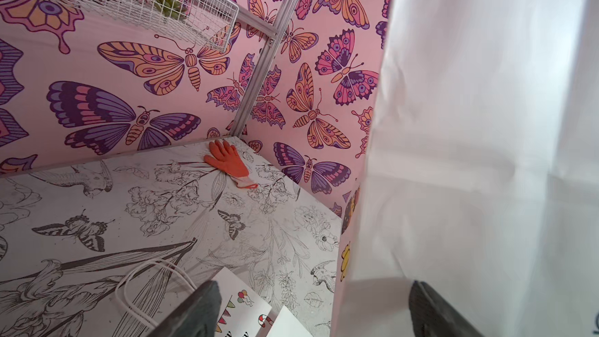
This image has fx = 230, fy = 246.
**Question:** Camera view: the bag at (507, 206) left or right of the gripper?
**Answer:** With the gripper as reference, the bag at (507, 206) sits to the right.

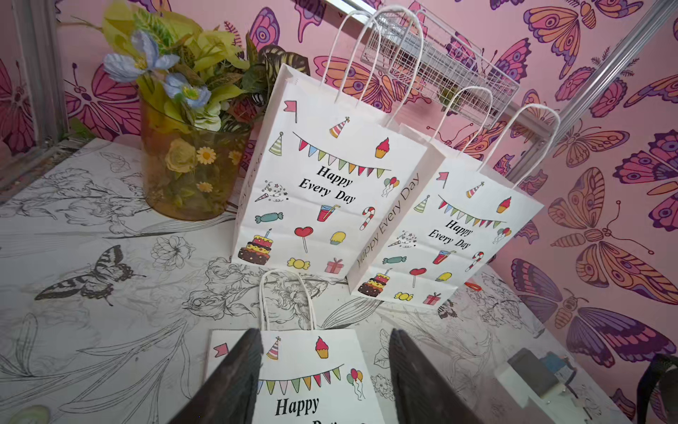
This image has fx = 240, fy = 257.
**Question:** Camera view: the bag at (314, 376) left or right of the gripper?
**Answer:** With the gripper as reference, the bag at (314, 376) sits to the left.

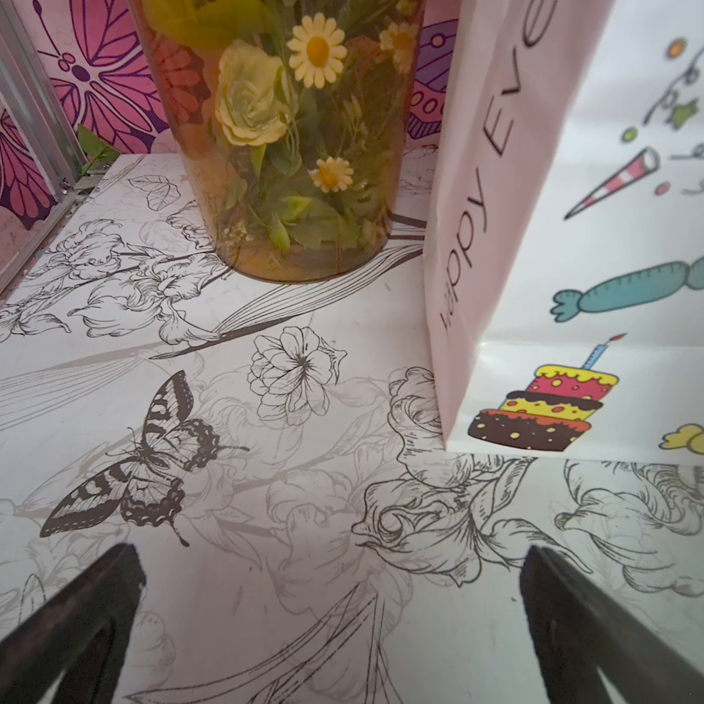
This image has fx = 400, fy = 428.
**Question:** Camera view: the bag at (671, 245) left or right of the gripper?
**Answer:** With the gripper as reference, the bag at (671, 245) sits to the right.

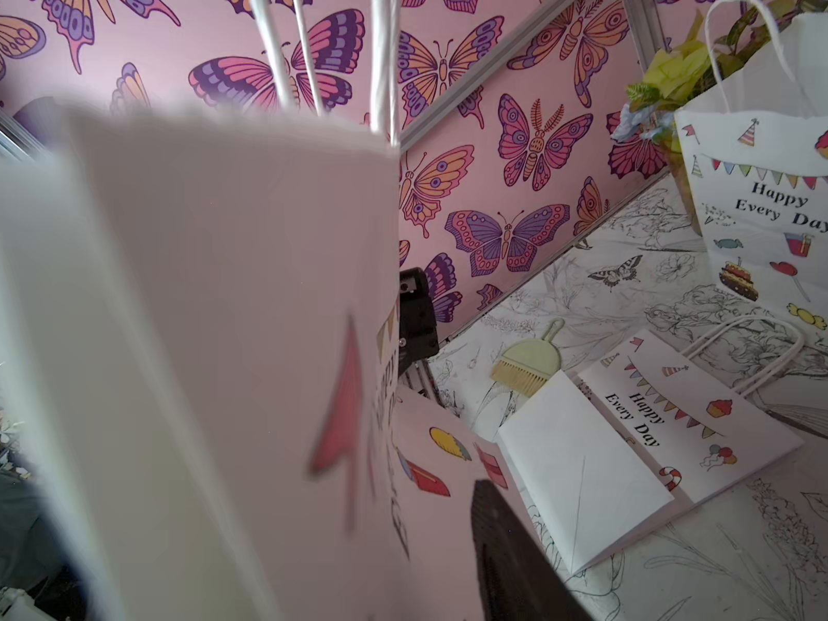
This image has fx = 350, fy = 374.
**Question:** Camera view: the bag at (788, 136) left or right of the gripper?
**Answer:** With the gripper as reference, the bag at (788, 136) sits to the right.

